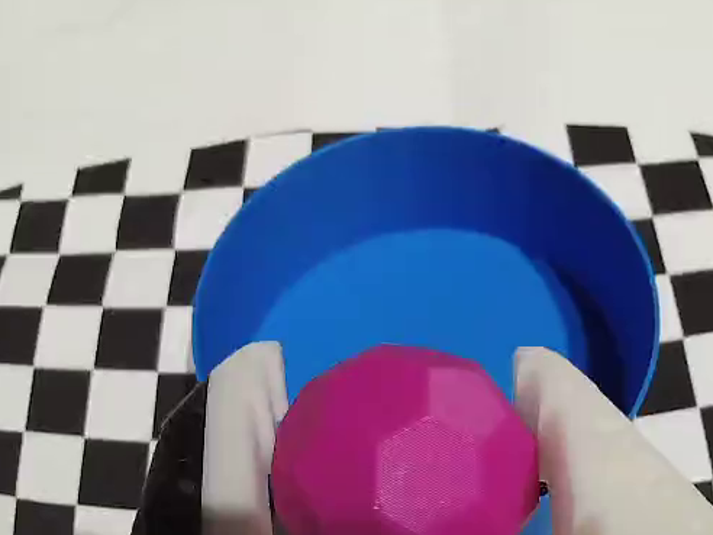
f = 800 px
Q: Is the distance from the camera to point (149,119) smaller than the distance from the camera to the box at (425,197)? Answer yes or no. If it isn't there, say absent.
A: no
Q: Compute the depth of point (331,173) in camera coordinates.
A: Estimated at 20.0 cm.
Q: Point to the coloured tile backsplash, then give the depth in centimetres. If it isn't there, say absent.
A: absent
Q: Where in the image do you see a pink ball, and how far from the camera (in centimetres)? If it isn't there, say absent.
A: (403,460), 8.7 cm
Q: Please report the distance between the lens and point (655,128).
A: Depth: 23.6 cm.
